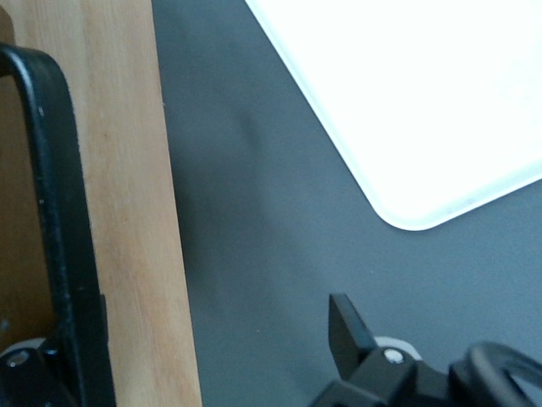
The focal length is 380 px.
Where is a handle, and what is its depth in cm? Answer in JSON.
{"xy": [40, 81], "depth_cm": 10.3}
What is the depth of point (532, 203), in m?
0.288
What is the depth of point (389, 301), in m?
0.343
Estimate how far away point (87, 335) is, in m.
0.106
